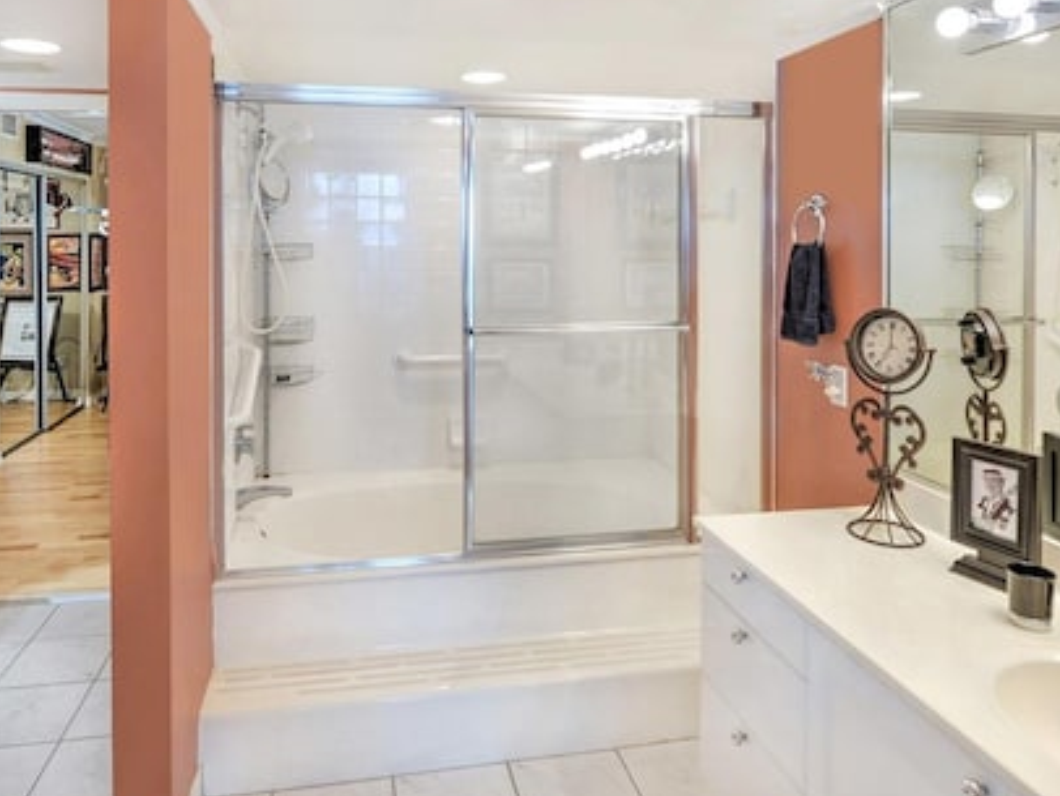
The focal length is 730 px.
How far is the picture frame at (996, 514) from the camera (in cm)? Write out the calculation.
Edges: (997, 444), (997, 588)
Actual size ≈ 32.8 cm
Size in pixels = 588 − 444 = 144 px
Depth = focal length × actual size ÷ size in pixels = 730 × 32.8 ÷ 144 = 166.3 cm
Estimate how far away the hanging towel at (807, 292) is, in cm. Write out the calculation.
Edges: (808, 241), (807, 345)
Actual size ≈ 34.6 cm
Size in pixels = √((808 − 807)² + (345 − 241)²) = 104 px
Depth = focal length × actual size ÷ size in pixels = 730 × 34.6 ÷ 104 = 242.9 cm
